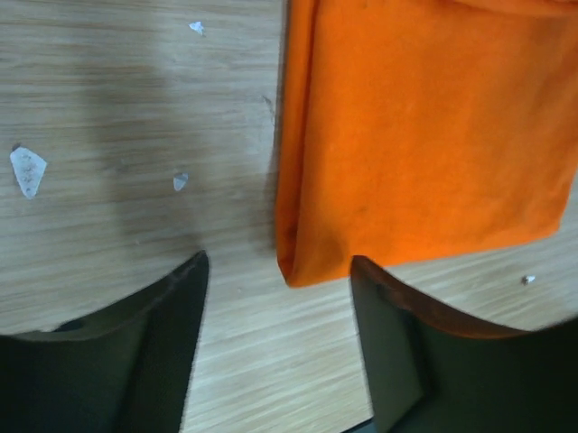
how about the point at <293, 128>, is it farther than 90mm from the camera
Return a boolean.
true
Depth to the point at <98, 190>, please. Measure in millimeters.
123mm
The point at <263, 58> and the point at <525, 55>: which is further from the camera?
the point at <525, 55>
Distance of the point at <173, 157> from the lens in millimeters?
129mm
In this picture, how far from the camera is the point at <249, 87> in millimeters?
131mm
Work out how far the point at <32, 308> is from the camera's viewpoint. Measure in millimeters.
129mm
